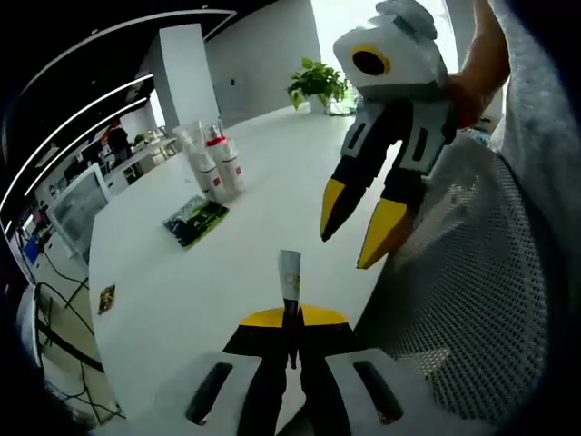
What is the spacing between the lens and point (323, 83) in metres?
0.923

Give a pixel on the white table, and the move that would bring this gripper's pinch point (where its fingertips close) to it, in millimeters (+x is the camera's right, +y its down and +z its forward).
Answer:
[263,218], offset (-50, -49, 205)

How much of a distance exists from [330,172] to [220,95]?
12.036 ft

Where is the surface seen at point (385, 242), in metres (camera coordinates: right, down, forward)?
(0.056, 0.015, 0.109)

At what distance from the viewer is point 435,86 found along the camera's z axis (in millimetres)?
77

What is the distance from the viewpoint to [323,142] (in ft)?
1.960

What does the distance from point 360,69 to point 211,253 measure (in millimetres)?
301

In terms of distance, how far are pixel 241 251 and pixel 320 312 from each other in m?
0.206

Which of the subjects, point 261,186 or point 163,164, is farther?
point 163,164

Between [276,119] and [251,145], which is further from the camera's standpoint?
[276,119]

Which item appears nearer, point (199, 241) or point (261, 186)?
point (199, 241)

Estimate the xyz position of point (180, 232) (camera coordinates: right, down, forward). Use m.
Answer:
(-0.225, 0.030, 0.332)

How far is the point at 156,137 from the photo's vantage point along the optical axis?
3723 millimetres

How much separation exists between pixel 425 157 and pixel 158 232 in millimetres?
470

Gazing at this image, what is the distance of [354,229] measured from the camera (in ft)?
0.898

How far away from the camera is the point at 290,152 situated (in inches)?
22.19

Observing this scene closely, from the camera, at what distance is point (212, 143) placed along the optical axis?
34.8cm

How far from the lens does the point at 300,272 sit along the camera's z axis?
0.232 m
